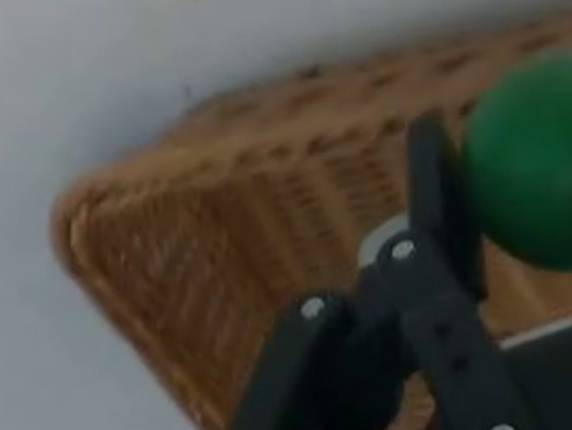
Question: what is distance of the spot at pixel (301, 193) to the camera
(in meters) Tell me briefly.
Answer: Roughly 0.458 m.

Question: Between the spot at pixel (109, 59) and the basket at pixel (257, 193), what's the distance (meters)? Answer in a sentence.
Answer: I'd say 0.068 m.

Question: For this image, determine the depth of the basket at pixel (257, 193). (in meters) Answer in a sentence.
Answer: The depth is 0.460 m.

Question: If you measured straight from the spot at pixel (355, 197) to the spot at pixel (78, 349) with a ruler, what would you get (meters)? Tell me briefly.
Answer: Close to 0.170 m.

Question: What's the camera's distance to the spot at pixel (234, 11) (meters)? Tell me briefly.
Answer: Around 0.428 m.

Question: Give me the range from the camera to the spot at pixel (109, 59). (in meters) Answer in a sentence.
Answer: I'd say 0.449 m.

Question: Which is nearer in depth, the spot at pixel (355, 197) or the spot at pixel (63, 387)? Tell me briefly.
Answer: The spot at pixel (355, 197).

